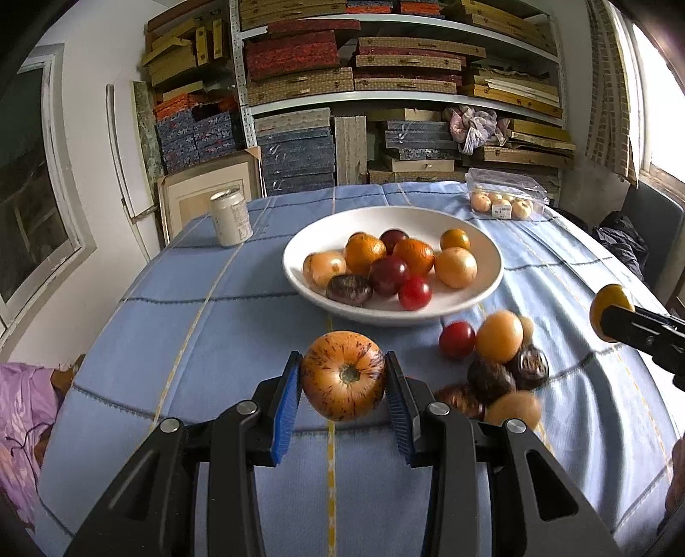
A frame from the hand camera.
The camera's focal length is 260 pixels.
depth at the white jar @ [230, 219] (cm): 39.1
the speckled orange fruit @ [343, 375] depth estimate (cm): 10.5
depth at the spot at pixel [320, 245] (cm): 35.2
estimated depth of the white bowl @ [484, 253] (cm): 28.7
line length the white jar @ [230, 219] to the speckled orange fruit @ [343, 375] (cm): 37.2
